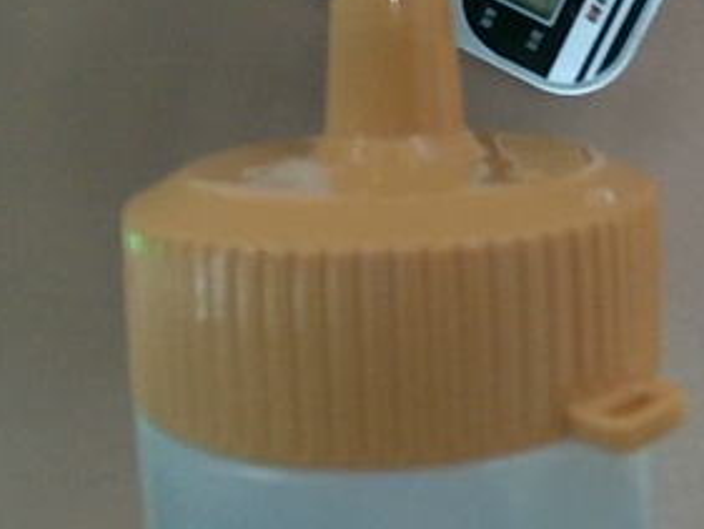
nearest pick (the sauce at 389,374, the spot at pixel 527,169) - the sauce at 389,374
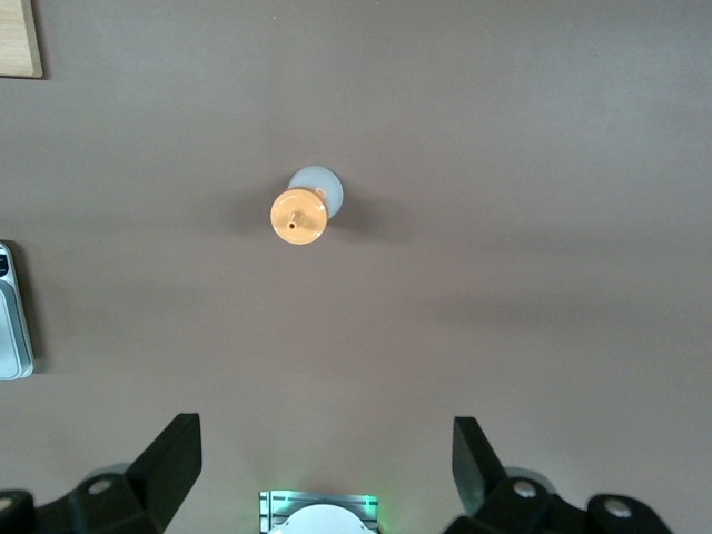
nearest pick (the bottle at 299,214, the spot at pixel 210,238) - the bottle at 299,214
